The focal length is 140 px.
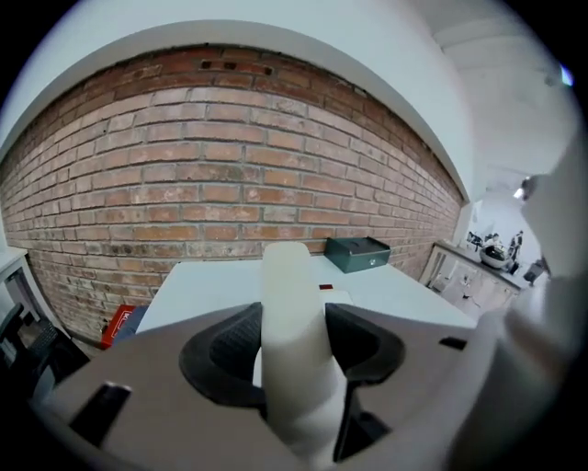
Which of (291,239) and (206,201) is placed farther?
(291,239)

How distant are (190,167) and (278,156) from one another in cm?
26.1

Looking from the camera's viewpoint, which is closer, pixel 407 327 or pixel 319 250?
pixel 407 327

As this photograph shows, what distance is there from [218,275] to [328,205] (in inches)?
17.38

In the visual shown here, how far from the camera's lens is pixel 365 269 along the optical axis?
0.481 meters

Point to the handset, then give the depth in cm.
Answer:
[290, 294], 9.8 cm

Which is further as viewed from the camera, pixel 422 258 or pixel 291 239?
pixel 422 258

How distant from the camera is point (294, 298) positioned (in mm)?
97

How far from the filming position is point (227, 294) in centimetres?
30.7

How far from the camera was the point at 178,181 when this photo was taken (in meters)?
0.314

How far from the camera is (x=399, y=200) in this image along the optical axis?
25.70 inches

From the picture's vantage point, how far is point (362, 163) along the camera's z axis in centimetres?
49.8

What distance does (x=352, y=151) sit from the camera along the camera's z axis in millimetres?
466

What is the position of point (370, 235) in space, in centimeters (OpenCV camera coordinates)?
(38.8, 0.2, 65.0)

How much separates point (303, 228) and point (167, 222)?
0.452 m

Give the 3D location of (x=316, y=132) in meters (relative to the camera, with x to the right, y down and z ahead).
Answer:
(0.075, -0.348, 0.400)

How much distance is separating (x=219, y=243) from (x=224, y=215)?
3.65 inches

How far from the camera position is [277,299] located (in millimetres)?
96
